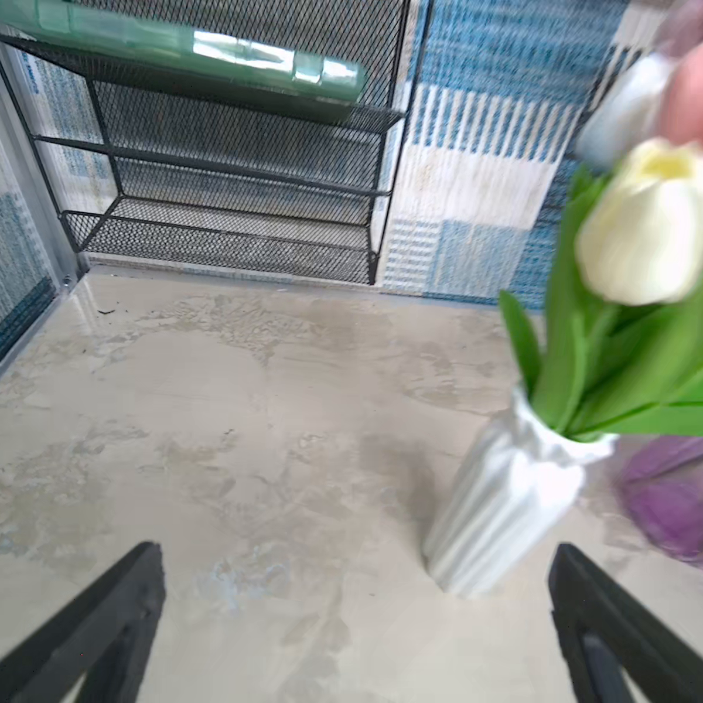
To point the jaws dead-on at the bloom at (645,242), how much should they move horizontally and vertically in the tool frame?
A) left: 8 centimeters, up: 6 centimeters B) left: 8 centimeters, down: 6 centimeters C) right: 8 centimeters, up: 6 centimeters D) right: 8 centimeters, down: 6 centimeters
C
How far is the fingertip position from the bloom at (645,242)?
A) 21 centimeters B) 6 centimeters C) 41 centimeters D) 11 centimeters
D
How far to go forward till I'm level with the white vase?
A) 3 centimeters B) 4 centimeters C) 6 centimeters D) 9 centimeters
D
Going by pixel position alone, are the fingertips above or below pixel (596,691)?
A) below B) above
B
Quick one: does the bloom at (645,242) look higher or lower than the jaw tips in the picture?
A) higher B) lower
A
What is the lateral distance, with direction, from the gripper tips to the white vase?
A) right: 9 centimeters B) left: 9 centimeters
A
